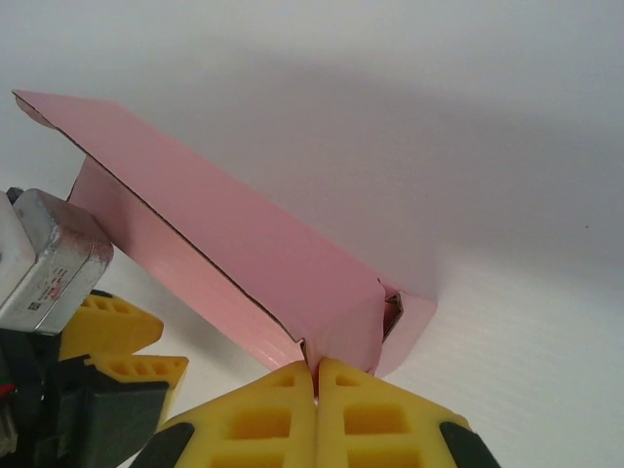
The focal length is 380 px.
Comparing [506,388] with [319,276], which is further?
[506,388]

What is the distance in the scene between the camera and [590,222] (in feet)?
0.57

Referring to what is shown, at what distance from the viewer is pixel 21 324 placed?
0.15 m

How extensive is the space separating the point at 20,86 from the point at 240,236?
442 millimetres

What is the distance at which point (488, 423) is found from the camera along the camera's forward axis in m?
0.17

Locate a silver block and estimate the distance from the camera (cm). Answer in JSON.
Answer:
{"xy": [47, 258], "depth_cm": 13.5}

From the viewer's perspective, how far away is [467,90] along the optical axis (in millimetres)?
207

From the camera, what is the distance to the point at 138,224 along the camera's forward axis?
0.503 feet

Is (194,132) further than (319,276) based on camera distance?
Yes

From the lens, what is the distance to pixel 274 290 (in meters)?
0.10

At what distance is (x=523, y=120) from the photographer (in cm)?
19.2

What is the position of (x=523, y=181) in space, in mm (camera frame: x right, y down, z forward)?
(104, -26, 187)

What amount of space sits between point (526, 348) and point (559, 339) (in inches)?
0.55

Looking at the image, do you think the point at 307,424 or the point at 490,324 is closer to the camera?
the point at 307,424

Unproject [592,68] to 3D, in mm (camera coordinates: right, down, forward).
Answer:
(136, -80, 183)

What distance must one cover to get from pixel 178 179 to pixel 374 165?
126 millimetres

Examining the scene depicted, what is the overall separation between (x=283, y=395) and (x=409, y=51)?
0.21 m

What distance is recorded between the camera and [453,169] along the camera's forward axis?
20.2cm
